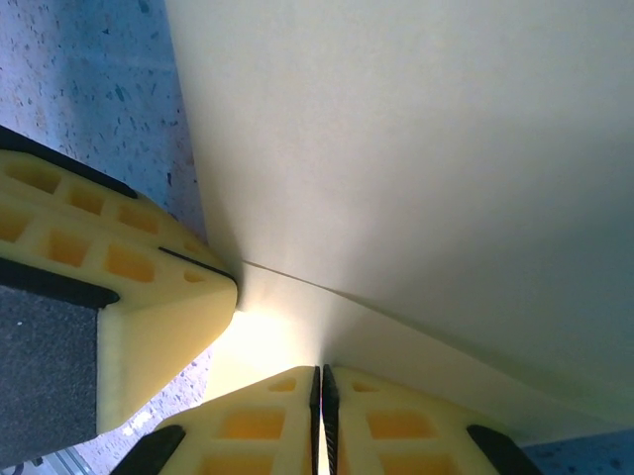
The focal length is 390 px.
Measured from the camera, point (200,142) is 0.096 meters away.
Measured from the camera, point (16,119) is 0.162 meters away.
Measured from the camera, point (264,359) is 0.106 meters away.
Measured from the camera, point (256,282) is 0.098 meters away.
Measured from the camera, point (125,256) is 0.081 meters away.
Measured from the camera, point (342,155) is 0.073 meters away.
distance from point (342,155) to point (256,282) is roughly 0.042 meters
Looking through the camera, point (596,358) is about 0.056 meters away.
